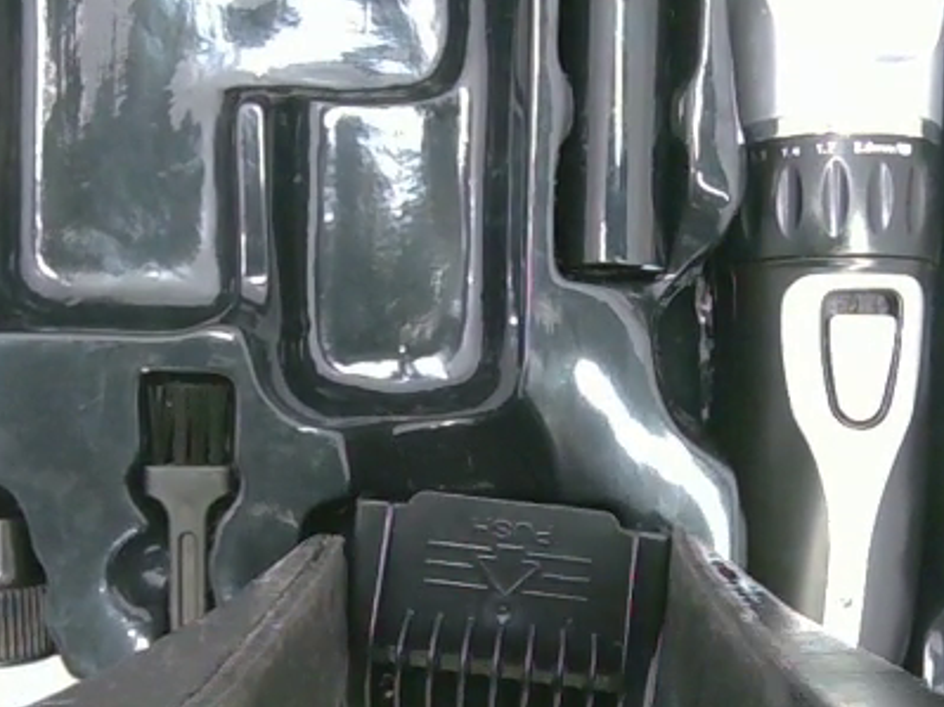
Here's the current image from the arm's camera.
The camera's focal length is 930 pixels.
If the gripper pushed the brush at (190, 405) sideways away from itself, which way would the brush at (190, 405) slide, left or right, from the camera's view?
Left

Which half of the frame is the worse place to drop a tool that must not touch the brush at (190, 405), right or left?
Left

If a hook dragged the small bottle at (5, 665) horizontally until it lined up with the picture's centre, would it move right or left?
Right

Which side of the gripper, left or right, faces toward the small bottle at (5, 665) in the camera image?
Left

